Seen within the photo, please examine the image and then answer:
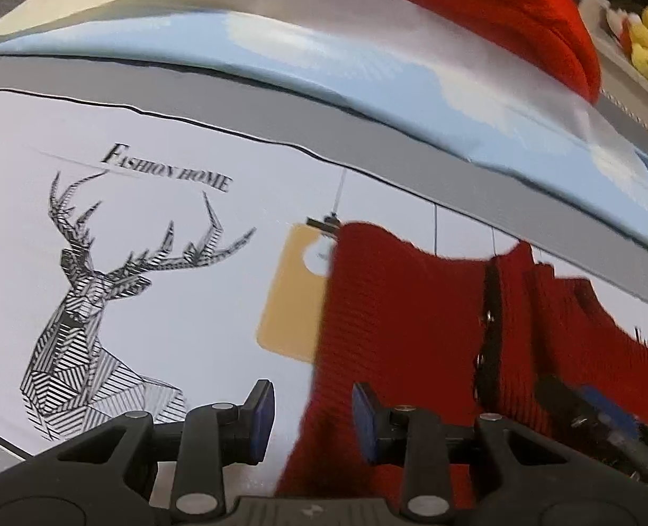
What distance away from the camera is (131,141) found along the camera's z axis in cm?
32.3

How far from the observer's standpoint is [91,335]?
0.735 feet

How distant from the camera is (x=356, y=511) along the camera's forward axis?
0.188 ft

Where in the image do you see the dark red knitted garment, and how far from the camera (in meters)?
(412, 322), 0.269 meters

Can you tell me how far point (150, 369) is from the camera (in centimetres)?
22.3

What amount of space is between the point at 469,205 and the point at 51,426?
16.05 inches

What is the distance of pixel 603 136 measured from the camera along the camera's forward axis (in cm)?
53.4

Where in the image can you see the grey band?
[380, 147]

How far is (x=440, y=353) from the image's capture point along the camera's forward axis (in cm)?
26.6

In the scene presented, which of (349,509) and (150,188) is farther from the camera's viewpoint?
(150,188)

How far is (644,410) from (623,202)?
1.113 feet

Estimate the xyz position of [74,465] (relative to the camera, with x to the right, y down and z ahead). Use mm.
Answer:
(-50, 39, 60)

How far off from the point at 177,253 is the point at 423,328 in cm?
18.4

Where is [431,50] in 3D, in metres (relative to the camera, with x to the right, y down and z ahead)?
(0.150, -0.302, 0.486)

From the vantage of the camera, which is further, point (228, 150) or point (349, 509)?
point (228, 150)

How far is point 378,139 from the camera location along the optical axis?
0.41 meters

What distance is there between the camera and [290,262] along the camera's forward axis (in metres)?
0.29

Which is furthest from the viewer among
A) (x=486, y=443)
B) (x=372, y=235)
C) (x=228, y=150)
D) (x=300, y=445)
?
(x=228, y=150)

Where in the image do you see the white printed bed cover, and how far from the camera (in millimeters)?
(207, 148), 337 millimeters

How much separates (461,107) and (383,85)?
0.11 metres
